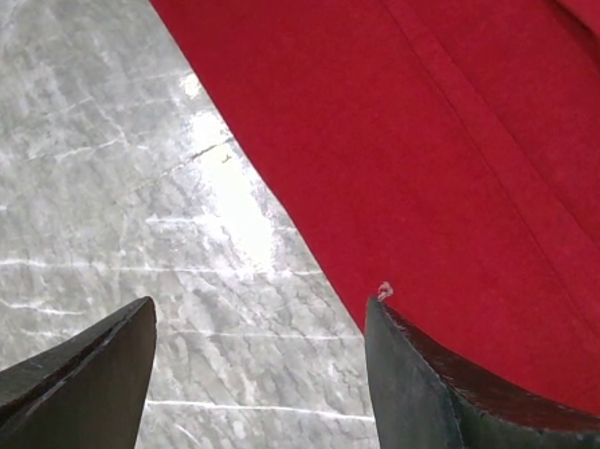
In this picture, how far from the camera is pixel (295,31)? A rough figure will do.
Answer: 0.29 m
i need the depth for pixel (59,138)
A rough figure will do.
Answer: 0.33 m
how far away is pixel (101,408) from the camera in this shot
A rough figure will do.
Answer: 0.10 m
